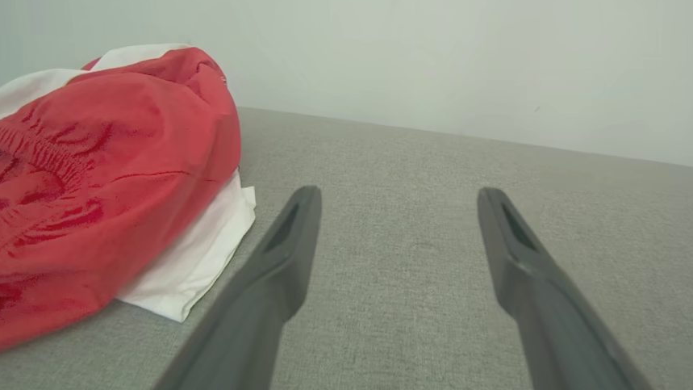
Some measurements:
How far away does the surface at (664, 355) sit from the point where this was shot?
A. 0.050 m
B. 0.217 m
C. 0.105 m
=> B.
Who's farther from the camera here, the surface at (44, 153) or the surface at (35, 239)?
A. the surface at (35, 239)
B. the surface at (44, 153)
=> B.
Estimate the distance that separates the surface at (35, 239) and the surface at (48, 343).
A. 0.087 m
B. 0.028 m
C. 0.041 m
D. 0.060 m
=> D.
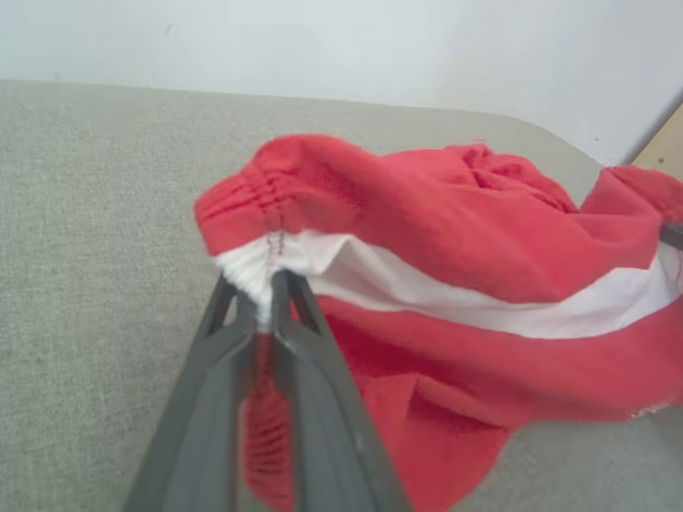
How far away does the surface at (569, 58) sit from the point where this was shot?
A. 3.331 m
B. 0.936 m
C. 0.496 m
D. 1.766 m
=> B.
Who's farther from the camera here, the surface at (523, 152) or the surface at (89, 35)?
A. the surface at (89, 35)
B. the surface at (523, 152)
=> B.
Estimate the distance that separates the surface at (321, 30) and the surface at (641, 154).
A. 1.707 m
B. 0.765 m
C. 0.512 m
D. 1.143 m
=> D.
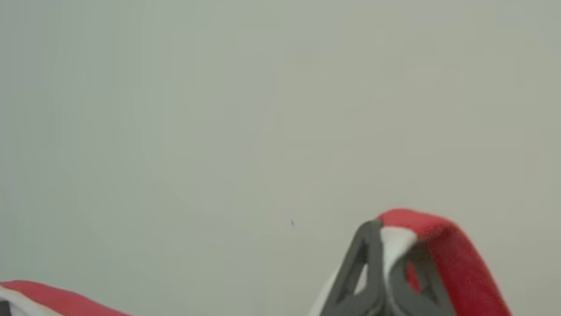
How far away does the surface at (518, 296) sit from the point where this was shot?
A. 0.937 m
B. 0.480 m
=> B.
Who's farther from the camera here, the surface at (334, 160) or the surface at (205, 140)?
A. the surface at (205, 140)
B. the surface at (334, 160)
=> A.
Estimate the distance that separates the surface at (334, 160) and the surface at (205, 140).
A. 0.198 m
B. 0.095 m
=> A.
